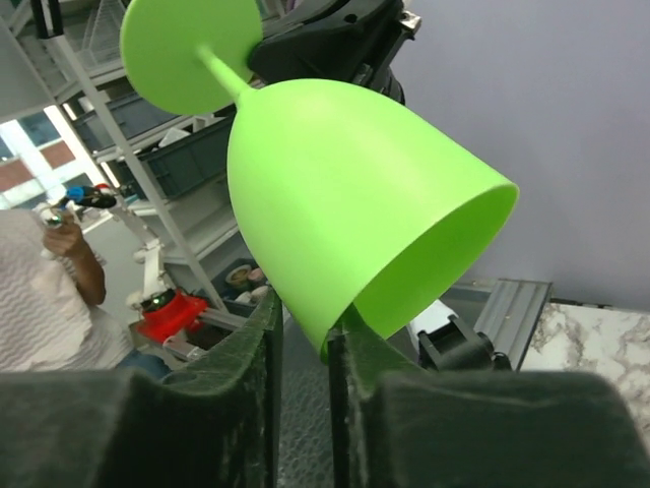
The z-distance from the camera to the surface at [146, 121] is 1.943 metres.
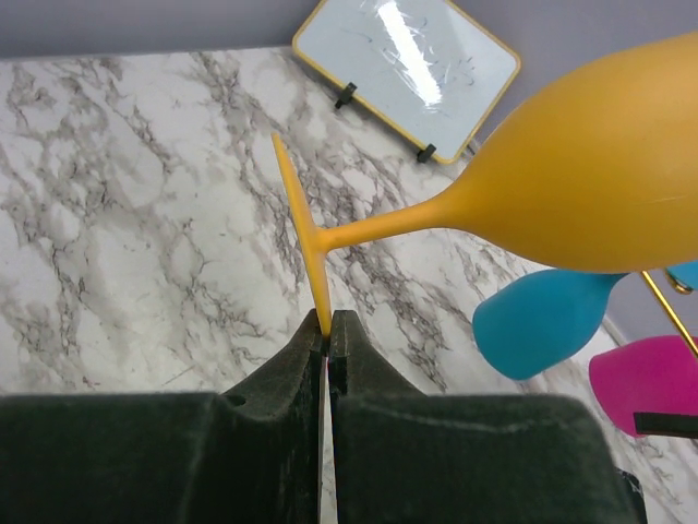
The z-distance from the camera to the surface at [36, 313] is 0.356 metres.
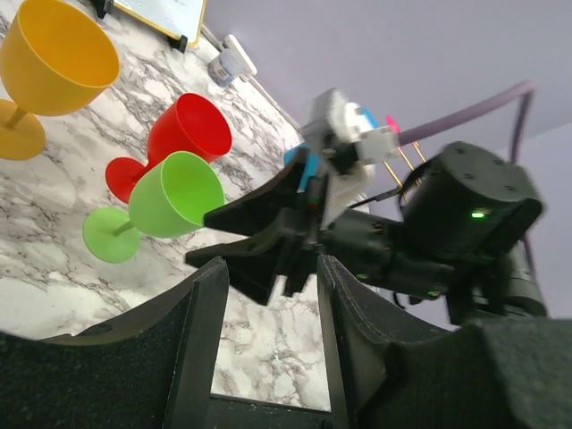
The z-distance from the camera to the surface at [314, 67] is 0.886 metres.
